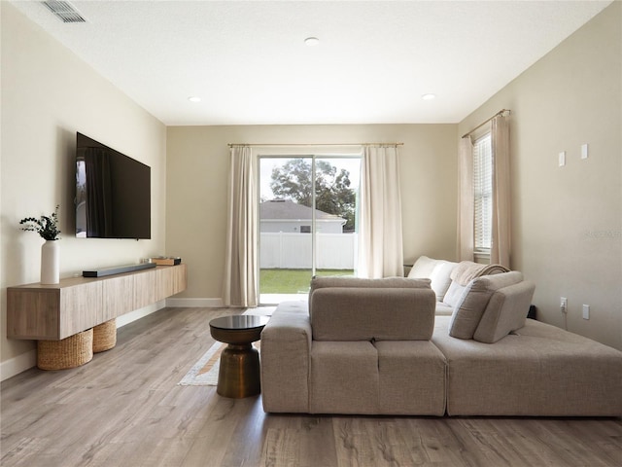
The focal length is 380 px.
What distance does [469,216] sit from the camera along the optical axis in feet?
16.1

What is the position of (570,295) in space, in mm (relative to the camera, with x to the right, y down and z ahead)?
(2164, 516, 3143)

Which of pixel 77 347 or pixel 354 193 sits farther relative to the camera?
pixel 354 193

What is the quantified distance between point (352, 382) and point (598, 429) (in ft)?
4.36

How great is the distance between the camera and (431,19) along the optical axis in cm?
288

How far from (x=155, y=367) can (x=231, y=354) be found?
945mm

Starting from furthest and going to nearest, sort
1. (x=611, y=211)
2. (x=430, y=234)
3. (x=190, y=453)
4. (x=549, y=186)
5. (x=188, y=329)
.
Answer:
(x=430, y=234) > (x=188, y=329) > (x=549, y=186) > (x=611, y=211) > (x=190, y=453)

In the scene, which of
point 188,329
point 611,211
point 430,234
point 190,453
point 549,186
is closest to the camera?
point 190,453

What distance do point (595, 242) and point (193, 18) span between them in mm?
3498

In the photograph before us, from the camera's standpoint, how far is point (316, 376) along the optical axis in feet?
6.98

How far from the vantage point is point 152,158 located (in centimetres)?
523

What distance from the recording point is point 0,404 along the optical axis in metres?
2.31

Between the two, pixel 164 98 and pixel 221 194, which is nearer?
pixel 164 98

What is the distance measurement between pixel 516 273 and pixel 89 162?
3.76 m

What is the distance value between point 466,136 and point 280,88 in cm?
261

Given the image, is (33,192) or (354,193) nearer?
(33,192)

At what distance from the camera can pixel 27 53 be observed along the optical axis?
293 centimetres

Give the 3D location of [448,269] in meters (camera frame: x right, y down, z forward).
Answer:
(1.49, 0.40, 4.09)

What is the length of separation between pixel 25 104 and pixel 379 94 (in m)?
3.43

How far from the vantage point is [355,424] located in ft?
6.80

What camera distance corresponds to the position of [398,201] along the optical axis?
17.9ft

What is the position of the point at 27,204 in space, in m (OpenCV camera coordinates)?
(-2.23, -0.23, 2.96)

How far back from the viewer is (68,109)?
344 cm
